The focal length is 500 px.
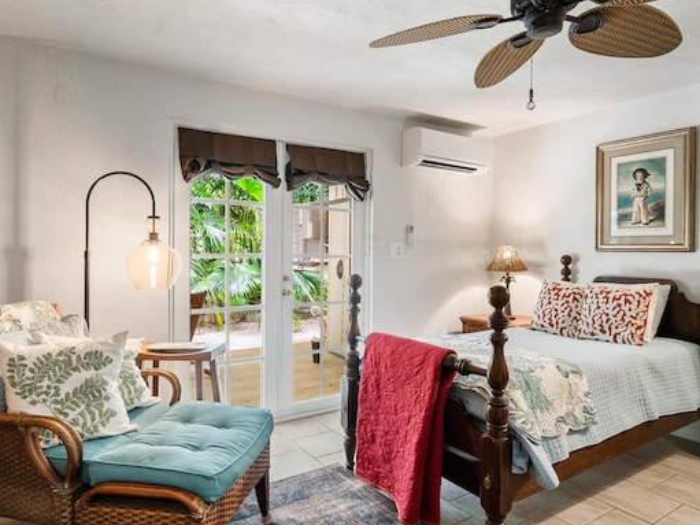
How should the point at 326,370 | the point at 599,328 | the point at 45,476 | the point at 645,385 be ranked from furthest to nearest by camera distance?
the point at 326,370, the point at 599,328, the point at 645,385, the point at 45,476

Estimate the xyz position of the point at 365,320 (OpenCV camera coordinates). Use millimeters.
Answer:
(122, 460, 4009)

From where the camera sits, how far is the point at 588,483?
2692mm

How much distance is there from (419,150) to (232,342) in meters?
2.02

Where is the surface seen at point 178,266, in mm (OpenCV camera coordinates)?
(-927, 23, 2748)

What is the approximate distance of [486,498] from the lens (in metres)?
1.96

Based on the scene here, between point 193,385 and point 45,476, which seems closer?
point 45,476

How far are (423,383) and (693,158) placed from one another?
2.52m

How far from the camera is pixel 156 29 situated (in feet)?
8.31

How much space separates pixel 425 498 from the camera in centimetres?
215

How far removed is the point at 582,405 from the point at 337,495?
4.20ft

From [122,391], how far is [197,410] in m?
0.35

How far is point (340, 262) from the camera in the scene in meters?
3.96

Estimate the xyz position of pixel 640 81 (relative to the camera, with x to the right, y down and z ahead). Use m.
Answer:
(1.86, -1.16, 3.17)

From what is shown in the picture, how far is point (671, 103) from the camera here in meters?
3.37

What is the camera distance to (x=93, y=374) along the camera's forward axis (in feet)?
6.62

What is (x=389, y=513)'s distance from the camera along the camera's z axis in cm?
237

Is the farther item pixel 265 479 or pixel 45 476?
pixel 265 479

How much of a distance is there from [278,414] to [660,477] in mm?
2422

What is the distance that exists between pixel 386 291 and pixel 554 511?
2.04 metres

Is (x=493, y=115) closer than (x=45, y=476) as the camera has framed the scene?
No

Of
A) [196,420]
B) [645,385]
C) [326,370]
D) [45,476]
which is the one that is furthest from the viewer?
[326,370]

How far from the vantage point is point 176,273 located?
2.74 metres
